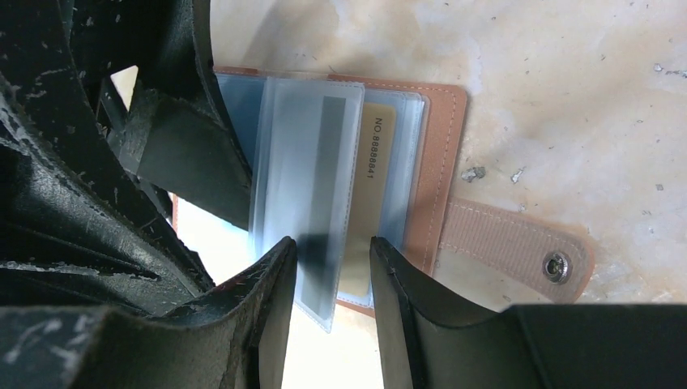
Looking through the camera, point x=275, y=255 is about 0.12m away.
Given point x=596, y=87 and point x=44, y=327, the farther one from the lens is point x=596, y=87.
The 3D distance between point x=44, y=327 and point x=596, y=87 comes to 0.14m.
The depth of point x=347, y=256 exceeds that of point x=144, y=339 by 0.12m.
